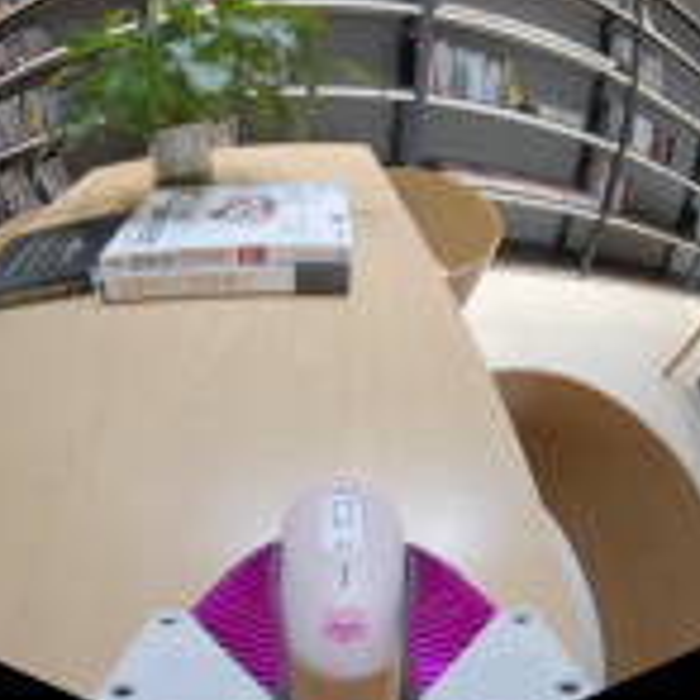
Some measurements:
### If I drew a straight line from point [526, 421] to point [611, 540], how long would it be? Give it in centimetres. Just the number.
16.6

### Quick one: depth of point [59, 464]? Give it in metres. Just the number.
0.247

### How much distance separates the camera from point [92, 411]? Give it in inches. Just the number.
11.3

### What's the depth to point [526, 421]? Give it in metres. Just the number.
0.419

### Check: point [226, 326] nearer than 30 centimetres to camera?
no

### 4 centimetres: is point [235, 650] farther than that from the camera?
yes

